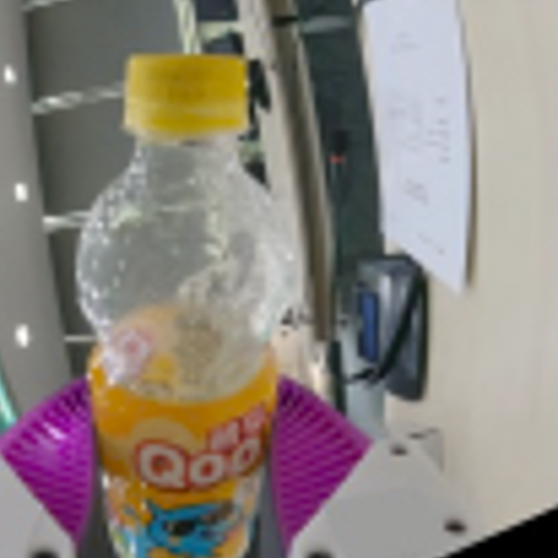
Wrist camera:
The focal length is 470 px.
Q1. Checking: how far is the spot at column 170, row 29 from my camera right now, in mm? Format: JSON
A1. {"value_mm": 4759}

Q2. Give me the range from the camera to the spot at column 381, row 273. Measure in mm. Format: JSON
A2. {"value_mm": 621}

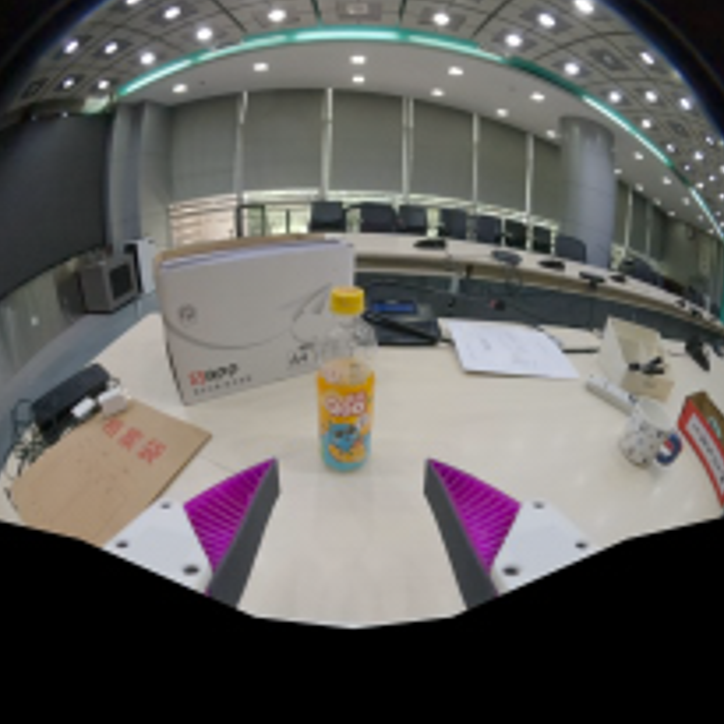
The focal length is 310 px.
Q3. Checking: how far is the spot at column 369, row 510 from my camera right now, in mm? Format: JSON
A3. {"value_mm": 312}

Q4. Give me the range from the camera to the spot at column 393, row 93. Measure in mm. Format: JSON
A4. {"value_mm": 3599}

